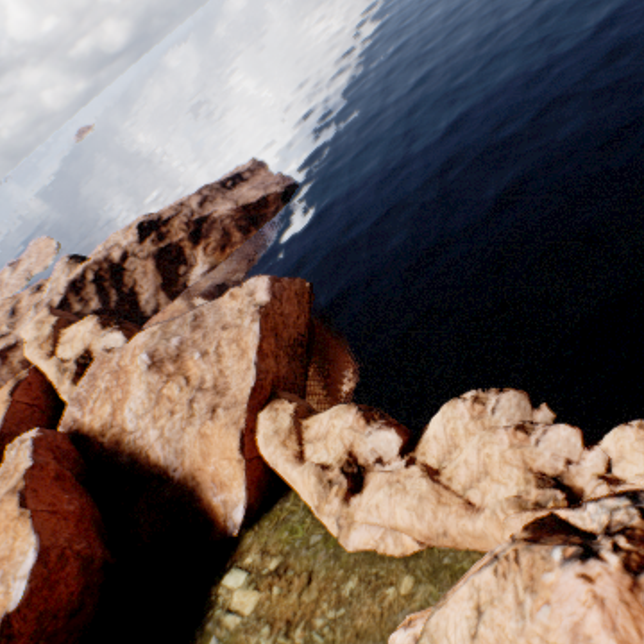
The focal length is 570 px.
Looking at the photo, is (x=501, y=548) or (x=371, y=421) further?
(x=371, y=421)

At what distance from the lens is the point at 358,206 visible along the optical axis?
69.0m

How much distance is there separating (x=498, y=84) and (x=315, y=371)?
4233 centimetres

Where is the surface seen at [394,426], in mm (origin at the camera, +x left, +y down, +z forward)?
(-5154, 7183, 38552)

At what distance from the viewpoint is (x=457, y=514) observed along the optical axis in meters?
28.9

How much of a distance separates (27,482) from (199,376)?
14.5 meters

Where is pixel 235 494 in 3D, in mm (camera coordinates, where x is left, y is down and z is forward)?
(5927, 12603, 42759)

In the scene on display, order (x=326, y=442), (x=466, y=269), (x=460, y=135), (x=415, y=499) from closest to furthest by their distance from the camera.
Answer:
(x=415, y=499), (x=326, y=442), (x=466, y=269), (x=460, y=135)

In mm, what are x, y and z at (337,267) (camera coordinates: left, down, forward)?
(-2111, -5789, 62503)

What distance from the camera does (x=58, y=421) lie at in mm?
73566

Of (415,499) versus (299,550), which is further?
(299,550)

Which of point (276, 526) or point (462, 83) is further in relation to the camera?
point (462, 83)

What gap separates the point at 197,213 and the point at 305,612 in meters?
62.7

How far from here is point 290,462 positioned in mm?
39113

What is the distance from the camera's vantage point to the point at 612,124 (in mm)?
48312

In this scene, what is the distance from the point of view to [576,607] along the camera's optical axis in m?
17.1

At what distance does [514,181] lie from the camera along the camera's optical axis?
52111 mm

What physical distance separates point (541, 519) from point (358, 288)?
3606 centimetres

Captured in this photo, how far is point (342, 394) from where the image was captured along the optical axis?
47.7 m

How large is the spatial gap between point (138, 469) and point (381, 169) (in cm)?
4397

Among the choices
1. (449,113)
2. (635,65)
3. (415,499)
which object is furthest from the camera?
(449,113)

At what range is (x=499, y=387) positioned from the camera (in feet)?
122

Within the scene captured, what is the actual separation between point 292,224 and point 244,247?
872cm
